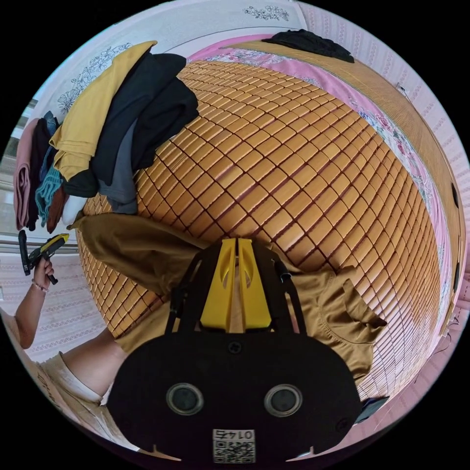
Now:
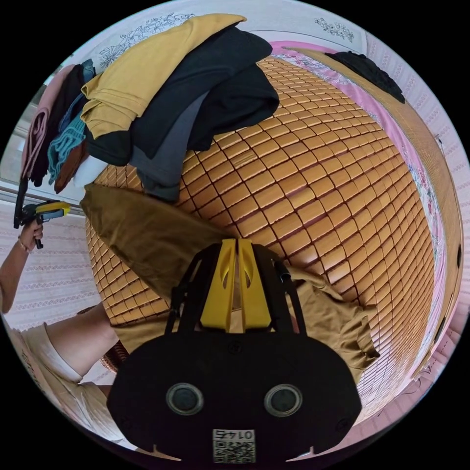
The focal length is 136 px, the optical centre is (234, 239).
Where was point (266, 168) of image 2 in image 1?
[195, 164]
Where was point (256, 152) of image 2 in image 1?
[187, 153]
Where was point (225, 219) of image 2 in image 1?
[171, 216]
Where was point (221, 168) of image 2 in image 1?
[163, 176]
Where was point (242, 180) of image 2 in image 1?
[178, 180]
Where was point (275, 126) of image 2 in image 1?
[202, 125]
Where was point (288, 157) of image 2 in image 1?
[213, 147]
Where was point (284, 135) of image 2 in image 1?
[209, 130]
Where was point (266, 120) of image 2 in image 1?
[194, 123]
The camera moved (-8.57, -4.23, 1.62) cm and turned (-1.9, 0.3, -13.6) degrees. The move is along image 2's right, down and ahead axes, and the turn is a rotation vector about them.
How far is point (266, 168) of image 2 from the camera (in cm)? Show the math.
Match in image 1: (195, 164)
Lens distortion: too large to triangulate
Depth by eye ≈ 19.5 cm
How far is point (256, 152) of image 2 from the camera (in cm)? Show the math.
Match in image 1: (187, 153)
Lens distortion: too large to triangulate
Depth by eye ≈ 19.8 cm
